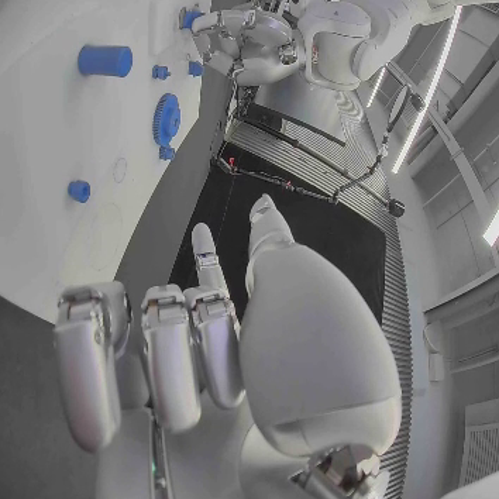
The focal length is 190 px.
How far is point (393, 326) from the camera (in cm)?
134.0
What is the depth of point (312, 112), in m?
0.64
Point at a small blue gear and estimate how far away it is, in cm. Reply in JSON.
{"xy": [167, 116], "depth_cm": 20.7}
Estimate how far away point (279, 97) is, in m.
0.63
